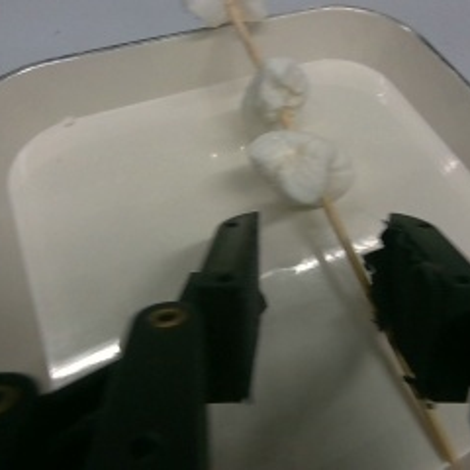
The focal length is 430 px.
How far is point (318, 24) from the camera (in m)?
0.155
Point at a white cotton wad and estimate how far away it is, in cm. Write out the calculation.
Pixel: (300, 161)
Edge pixels: (270, 132), (336, 197)
Apparent size = sqrt((336 - 270)^2 + (197 - 132)^2) = 93 px
Real size: about 2.5 cm
Distance = focal length * real size / apparent size = 430 * 2.5 / 93 = 11.6 cm
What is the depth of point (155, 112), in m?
0.143
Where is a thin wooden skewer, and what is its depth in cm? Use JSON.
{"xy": [425, 416], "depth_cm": 9.9}
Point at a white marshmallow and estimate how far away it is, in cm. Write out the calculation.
Pixel: (279, 85)
Edge pixels: (252, 84), (296, 113)
Apparent size = sqrt((296 - 252)^2 + (113 - 84)^2) = 53 px
Real size: about 1.5 cm
Distance = focal length * real size / apparent size = 430 * 1.5 / 53 = 12.2 cm
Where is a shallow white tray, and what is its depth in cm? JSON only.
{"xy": [100, 175], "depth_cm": 12.8}
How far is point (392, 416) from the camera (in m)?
0.100
